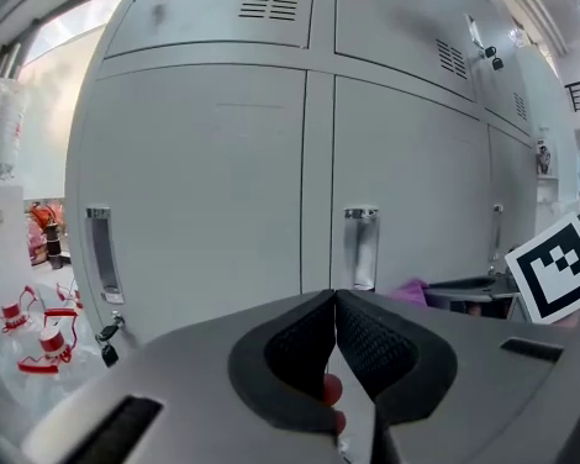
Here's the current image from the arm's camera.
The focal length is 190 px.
[request] At what distance from the camera does the lockers at <257, 169> appear (inches)?
[reply] 6.6
[request] Let me know the depth of pixel <298, 283>. Measure in inches.
[reply] 7.6
[request] Any idea how far pixel <484, 272> is from the lockers at <257, 169> (inches)?
[reply] 16.0
[request] Which one is more distant from the lens: pixel <215, 79> or pixel <484, 272>?
[reply] pixel <484, 272>
